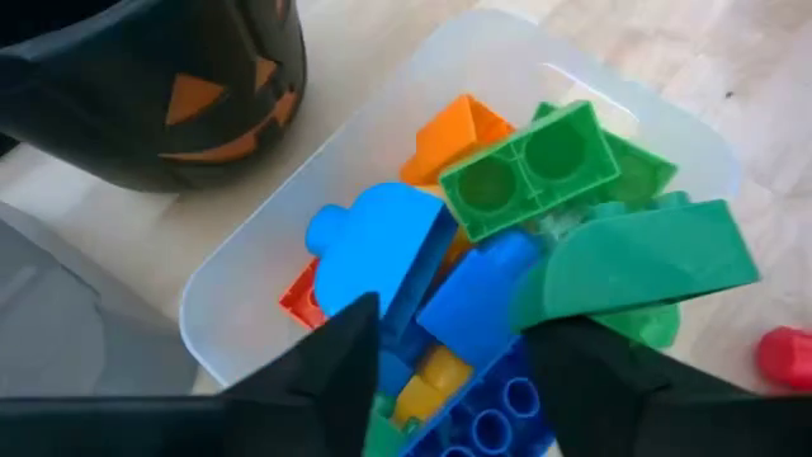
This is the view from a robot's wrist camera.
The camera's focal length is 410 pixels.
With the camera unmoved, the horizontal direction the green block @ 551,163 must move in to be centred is left.
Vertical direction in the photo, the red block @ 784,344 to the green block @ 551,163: up.
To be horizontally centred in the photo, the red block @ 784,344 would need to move left.
